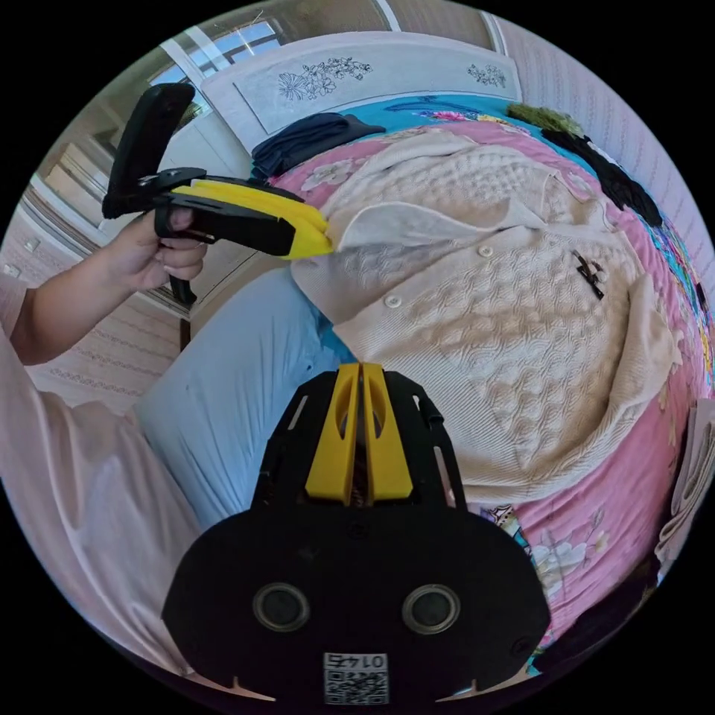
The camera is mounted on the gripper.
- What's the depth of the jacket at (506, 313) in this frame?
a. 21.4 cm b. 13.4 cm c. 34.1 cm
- a.
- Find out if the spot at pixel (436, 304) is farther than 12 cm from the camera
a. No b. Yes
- b.
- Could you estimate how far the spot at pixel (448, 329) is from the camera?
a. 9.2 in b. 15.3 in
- a.
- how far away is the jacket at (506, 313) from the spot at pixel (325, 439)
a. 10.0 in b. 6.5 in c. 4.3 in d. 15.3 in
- a.
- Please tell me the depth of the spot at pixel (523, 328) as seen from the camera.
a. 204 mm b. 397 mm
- a.
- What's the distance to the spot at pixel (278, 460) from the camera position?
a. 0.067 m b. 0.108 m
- a.
